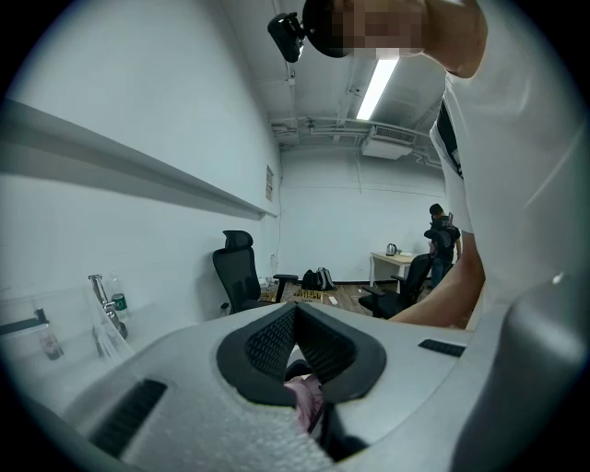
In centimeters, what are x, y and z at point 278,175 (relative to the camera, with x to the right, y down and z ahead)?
(-24.9, -110.2, 237.0)

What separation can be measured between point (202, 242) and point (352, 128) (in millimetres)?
2652

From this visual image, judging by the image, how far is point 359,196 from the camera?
2401 mm

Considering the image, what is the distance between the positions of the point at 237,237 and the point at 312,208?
5.353 ft

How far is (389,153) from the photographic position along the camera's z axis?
2.023m

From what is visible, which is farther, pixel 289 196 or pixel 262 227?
pixel 289 196

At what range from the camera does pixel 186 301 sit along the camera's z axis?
0.824 metres

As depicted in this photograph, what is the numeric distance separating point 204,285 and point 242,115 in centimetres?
161.7

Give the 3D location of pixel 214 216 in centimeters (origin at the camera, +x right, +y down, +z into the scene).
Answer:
(-68.3, -18.3, 111.9)

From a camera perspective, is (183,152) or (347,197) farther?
(347,197)

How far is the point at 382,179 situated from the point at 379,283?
202.6 centimetres

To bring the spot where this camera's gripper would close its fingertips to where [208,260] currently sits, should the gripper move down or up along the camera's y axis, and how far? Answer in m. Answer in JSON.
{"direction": "down", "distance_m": 0.146}

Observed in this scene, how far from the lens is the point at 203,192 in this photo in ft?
3.134

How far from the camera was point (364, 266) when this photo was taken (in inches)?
96.87

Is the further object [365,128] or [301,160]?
[301,160]

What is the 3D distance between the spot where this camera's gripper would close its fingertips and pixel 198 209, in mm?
1124

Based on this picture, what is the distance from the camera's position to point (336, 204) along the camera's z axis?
245.0 centimetres

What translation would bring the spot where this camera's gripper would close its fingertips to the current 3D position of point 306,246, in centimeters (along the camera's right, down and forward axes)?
(24.4, 12.1, 243.5)

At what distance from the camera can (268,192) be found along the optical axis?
1.963 metres

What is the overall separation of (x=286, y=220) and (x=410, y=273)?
80.44 inches

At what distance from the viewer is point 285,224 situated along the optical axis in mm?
2550

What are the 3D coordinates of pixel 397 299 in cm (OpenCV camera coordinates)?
(90.2, 53.4, 97.8)

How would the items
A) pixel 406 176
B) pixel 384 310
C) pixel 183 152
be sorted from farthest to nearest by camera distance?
pixel 406 176, pixel 384 310, pixel 183 152

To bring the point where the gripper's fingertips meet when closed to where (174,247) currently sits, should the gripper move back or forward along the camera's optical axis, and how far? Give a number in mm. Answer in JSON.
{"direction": "forward", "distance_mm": 632}

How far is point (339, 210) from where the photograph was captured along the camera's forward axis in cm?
245.3

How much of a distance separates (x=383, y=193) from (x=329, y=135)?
1465 millimetres

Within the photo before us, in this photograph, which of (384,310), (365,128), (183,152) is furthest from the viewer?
(365,128)
